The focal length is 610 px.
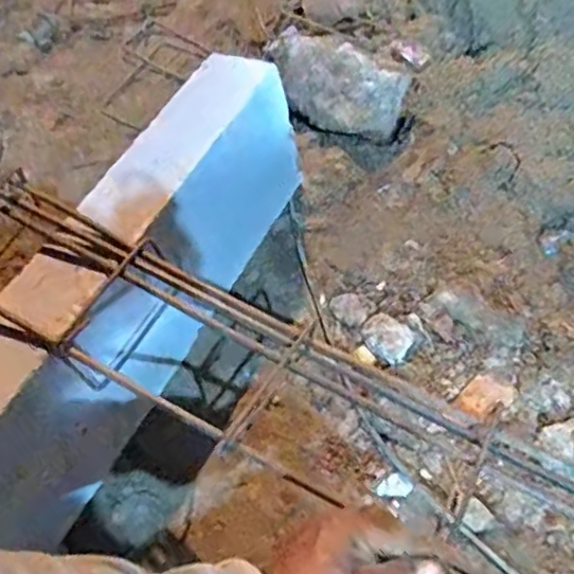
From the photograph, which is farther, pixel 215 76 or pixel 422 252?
pixel 422 252

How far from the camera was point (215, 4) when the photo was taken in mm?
1161

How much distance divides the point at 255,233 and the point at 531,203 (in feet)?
1.265

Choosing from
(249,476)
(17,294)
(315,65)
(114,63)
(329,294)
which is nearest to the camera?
(17,294)

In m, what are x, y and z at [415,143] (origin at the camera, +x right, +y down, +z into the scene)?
(0.201, -0.225, 0.949)

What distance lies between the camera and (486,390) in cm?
72.0

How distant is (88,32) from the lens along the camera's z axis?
114.3 cm

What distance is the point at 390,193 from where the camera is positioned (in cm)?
90.8

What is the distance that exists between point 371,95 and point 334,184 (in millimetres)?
153

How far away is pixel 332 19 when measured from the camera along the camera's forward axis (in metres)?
1.099

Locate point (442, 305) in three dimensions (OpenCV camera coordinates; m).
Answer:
(0.199, 0.024, 0.779)

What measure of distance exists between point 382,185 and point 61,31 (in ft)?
2.285

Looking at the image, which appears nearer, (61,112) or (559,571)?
(559,571)

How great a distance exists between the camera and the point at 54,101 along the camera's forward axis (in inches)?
39.79

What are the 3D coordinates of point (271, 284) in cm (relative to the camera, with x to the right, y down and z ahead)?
(-2.1, -0.4, 83.2)

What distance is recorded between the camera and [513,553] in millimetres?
645

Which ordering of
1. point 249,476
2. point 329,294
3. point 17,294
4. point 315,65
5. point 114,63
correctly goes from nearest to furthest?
point 17,294, point 249,476, point 329,294, point 315,65, point 114,63

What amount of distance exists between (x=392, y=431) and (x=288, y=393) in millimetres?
131

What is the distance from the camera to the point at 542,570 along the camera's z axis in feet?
2.079

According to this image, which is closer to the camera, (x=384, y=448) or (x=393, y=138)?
(x=384, y=448)

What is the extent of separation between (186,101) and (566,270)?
1.757ft

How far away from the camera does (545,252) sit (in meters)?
0.821

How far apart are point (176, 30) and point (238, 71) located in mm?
457
